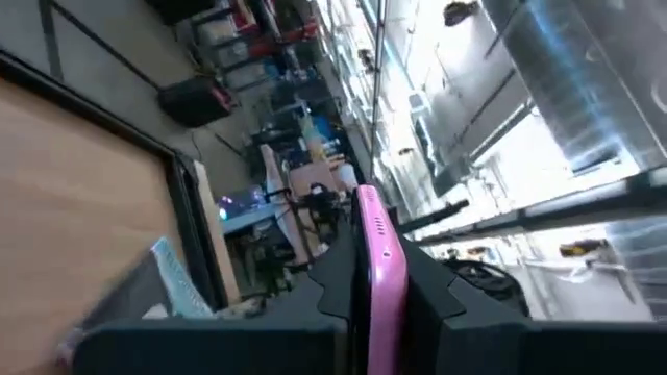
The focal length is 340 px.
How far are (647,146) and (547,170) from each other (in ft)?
3.007

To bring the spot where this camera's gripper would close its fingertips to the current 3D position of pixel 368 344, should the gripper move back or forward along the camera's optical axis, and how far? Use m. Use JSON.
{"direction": "back", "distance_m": 0.035}

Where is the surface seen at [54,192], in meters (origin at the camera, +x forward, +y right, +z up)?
(0.358, -0.301, -0.002)

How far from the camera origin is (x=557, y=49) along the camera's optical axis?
235.7 cm

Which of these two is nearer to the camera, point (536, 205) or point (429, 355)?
point (429, 355)

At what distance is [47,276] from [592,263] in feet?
13.030

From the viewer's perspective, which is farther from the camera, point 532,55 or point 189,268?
point 532,55

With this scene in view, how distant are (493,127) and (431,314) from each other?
13.375 ft

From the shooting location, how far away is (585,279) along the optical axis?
3279 millimetres

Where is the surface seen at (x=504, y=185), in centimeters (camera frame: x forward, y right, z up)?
(369.8, 186.3, 4.9)

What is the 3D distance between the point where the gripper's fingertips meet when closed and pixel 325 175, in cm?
275.4

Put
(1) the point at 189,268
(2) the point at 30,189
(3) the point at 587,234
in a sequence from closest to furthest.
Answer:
(2) the point at 30,189 → (1) the point at 189,268 → (3) the point at 587,234

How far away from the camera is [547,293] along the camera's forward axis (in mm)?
3840

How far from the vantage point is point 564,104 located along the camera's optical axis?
8.013 feet

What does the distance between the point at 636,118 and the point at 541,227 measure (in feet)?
3.187

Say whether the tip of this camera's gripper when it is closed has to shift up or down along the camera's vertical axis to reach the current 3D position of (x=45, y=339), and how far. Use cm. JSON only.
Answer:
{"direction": "down", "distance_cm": 11.0}

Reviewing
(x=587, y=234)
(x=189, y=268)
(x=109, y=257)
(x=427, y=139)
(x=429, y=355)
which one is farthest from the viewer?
(x=427, y=139)

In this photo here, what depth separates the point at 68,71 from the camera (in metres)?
1.845

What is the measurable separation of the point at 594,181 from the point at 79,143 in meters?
2.917

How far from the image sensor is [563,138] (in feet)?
8.315

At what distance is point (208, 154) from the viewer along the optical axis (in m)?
3.378

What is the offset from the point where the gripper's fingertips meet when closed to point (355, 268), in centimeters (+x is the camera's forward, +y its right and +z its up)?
(-2.7, -0.5, 0.0)

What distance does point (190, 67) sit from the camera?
4079 millimetres

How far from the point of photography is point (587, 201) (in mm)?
2016

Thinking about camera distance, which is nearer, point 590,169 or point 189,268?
point 189,268

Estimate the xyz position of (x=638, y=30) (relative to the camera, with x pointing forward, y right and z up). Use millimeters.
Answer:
(2076, 1878, 991)

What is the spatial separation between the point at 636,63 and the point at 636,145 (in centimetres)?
52.5
